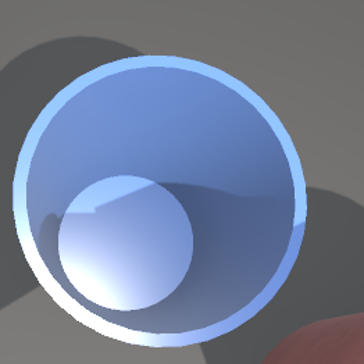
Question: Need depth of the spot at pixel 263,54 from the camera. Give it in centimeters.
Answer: 31 cm.

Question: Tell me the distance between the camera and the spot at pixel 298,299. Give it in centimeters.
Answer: 30 cm.

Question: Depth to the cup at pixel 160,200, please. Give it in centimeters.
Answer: 29 cm.

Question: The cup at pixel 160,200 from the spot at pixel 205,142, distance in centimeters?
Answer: 5 cm.

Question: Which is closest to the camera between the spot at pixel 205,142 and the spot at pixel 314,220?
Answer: The spot at pixel 205,142.

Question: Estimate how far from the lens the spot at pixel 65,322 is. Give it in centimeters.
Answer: 28 cm.

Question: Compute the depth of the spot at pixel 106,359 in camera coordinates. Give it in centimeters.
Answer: 28 cm.

